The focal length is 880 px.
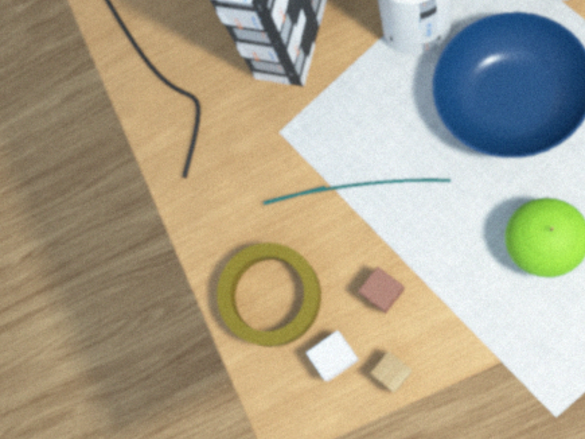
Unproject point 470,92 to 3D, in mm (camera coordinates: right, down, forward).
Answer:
(180, -130, 916)

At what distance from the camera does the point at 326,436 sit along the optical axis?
873mm

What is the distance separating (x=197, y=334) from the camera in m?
1.569

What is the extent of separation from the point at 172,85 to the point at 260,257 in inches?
8.89

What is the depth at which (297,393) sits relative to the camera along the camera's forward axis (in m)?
0.886

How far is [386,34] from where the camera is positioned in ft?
3.029

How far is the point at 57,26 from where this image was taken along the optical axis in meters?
1.749

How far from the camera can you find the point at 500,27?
900mm

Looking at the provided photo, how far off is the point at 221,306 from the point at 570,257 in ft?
1.097

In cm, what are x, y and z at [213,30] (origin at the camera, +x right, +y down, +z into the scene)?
(-9.0, -21.3, 98.5)

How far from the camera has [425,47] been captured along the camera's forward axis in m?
0.917

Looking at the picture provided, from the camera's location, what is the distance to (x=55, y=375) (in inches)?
62.89

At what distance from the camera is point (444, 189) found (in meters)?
0.904

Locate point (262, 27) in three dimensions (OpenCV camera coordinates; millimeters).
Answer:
(-28, -177, 809)
